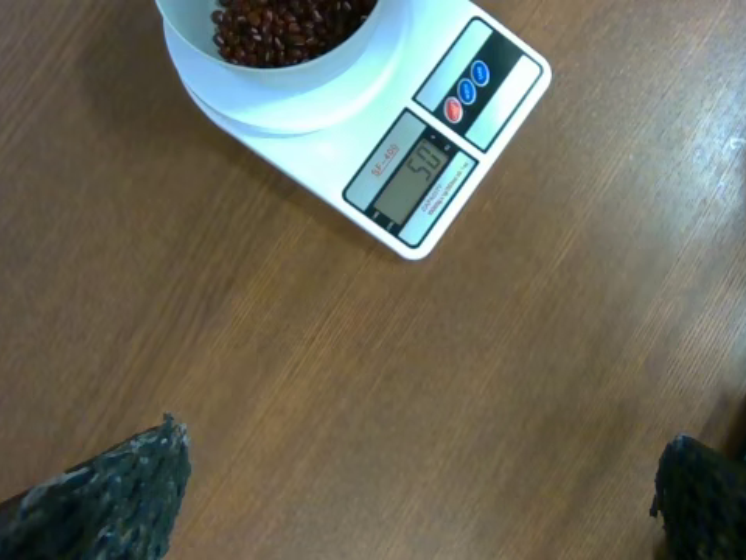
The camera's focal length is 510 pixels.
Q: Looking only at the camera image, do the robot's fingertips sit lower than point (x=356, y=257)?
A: yes
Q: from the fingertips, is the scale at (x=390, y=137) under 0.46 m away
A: yes
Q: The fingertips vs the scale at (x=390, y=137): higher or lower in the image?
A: lower
